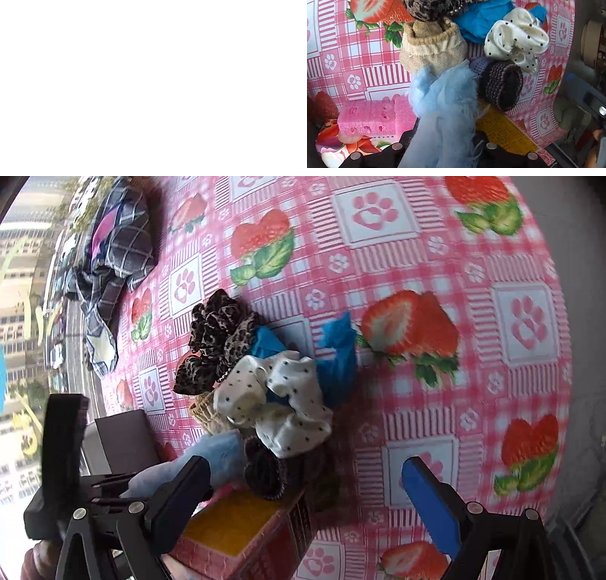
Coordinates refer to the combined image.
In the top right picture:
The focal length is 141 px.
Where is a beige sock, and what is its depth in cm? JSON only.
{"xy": [432, 49], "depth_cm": 12.0}
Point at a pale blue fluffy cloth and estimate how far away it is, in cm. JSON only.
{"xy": [439, 133], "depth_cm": 7.9}
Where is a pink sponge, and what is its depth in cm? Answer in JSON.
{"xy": [374, 117], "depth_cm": 14.1}
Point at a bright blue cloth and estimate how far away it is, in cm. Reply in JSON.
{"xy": [481, 20], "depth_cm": 14.0}
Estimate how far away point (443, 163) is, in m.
0.066
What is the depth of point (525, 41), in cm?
10.0
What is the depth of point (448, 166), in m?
0.065
